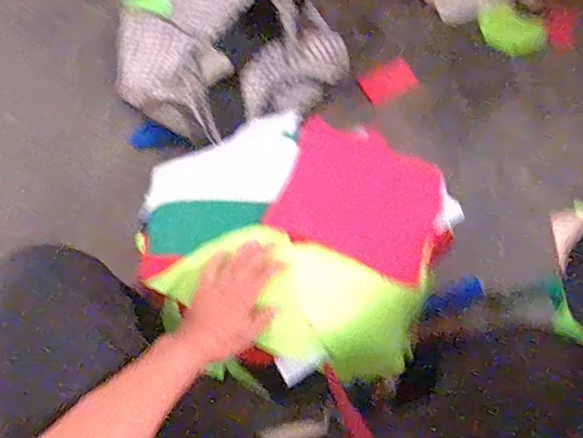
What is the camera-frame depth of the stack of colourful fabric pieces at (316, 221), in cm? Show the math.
Edges: (140, 219), (463, 219)
Real size across the line of sight ≈ 43.4 cm
Size in pixels = 463 − 140 = 323 px
Focal length ≈ 480 px
Distance from the camera = focal length × real size ÷ size in pixels = 480 × 43.4 ÷ 323 = 64.5 cm
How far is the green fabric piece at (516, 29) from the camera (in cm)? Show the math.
Edges: (477, 16), (545, 44)
Real size across the line of sight ≈ 18.4 cm
Size in pixels = √((545 − 477)² + (44 − 16)²) = 74 px
Distance from the camera = focal length × real size ÷ size in pixels = 480 × 18.4 ÷ 74 = 119.4 cm
